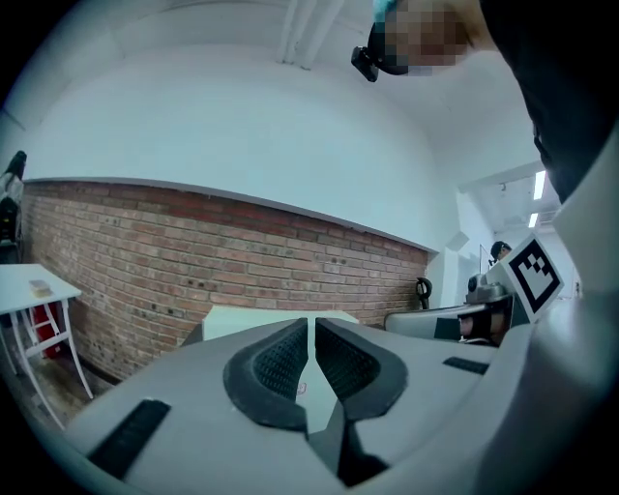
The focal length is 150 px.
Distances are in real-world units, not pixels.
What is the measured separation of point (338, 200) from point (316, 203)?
0.457 ft

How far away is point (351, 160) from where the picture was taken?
84.5cm

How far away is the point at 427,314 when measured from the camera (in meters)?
0.105

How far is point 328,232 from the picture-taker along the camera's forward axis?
2.961ft

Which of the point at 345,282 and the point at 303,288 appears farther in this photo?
the point at 345,282

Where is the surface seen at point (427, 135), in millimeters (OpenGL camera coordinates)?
(1656, 1570, -1438)

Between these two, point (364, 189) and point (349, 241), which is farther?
point (349, 241)

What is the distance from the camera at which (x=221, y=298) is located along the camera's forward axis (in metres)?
0.657

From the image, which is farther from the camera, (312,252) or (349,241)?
(349,241)

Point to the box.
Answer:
[242,318]

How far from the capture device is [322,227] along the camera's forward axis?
2.924 feet

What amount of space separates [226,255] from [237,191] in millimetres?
325

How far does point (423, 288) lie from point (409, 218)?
23.62 inches

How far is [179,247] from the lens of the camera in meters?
0.597

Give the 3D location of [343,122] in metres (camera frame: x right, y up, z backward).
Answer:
(0.237, 0.907, -0.865)

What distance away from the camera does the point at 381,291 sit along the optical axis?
1.035 metres

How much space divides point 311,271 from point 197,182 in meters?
0.751

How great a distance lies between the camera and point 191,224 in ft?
2.055
